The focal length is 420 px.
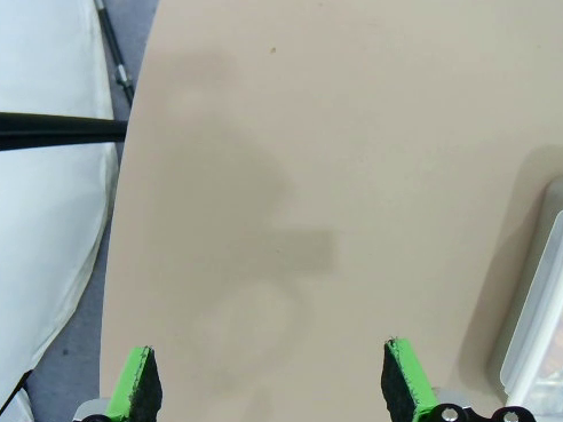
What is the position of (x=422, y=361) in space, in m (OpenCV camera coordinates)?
(0.102, 0.108, 0.273)

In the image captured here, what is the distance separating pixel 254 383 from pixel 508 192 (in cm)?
22.1

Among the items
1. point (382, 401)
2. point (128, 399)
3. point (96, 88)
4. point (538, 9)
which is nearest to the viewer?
point (128, 399)

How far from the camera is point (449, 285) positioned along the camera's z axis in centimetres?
26.2

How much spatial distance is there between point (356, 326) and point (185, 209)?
0.444 feet

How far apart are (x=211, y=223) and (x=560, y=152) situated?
0.245m

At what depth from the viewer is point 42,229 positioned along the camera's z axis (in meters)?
0.900

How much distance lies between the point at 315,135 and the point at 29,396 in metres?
1.561

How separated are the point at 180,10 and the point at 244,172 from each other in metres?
0.109

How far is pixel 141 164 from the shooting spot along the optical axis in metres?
0.247

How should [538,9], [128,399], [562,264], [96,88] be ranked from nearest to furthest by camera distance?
[128,399] → [562,264] → [538,9] → [96,88]

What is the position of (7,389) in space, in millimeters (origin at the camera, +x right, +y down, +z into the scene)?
(-829, 515, 968)

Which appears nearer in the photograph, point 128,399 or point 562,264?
point 128,399

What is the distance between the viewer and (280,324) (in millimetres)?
267

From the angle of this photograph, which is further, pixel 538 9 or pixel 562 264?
pixel 538 9

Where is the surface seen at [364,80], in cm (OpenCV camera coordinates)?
(4.9, -7.9, 23.9)

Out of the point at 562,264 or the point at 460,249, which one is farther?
the point at 460,249

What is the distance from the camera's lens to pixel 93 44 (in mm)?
1057

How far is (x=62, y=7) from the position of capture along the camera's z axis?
871mm

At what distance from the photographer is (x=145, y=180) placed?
0.817ft

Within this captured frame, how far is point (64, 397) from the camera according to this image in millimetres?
1241

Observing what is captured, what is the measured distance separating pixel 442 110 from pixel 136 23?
111.0 centimetres

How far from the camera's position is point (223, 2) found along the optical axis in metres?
0.229
